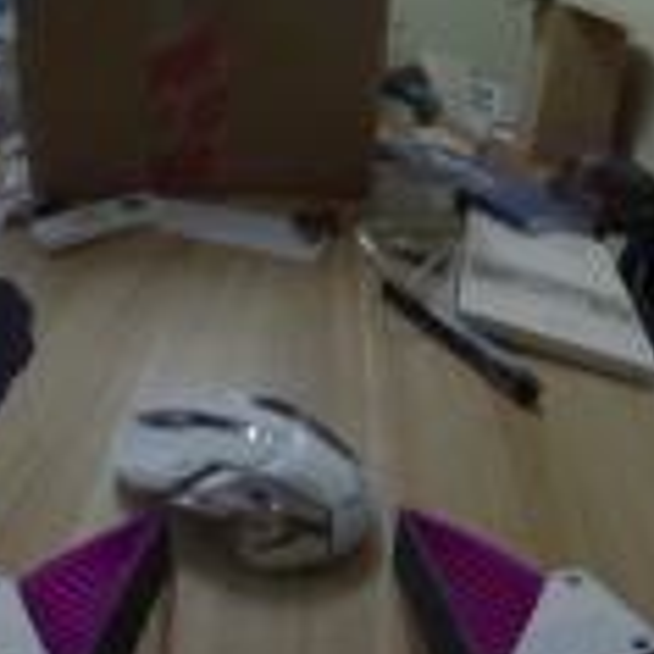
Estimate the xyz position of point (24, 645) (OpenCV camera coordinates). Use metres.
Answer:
(-0.056, 0.062, 0.063)

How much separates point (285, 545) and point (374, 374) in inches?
5.62

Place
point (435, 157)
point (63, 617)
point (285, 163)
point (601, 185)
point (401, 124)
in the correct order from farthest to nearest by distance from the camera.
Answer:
point (601, 185) → point (401, 124) → point (435, 157) → point (285, 163) → point (63, 617)

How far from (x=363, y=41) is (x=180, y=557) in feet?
1.620

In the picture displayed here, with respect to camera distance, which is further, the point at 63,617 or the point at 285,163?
the point at 285,163

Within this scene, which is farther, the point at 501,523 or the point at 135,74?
the point at 135,74

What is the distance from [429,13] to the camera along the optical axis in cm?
310.8

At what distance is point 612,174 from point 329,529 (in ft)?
5.818

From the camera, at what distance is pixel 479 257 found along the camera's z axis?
415mm

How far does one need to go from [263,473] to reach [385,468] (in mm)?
82

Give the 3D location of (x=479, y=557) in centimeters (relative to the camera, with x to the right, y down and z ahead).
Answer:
(4.3, 6.2, 11.7)

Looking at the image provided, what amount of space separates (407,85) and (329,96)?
719 mm

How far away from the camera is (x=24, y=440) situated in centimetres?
22.1

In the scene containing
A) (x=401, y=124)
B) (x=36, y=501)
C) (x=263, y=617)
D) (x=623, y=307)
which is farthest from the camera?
(x=401, y=124)

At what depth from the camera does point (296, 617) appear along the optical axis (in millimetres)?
169

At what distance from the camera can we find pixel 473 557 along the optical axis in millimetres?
119

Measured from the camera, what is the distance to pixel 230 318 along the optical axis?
33.5 cm

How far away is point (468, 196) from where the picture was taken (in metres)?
0.529

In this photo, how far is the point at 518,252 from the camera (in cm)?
44.0

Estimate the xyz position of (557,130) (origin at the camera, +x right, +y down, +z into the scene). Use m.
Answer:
(1.030, -0.852, 1.827)

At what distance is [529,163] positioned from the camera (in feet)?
6.411

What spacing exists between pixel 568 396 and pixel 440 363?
0.093 m

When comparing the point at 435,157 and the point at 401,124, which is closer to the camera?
the point at 435,157
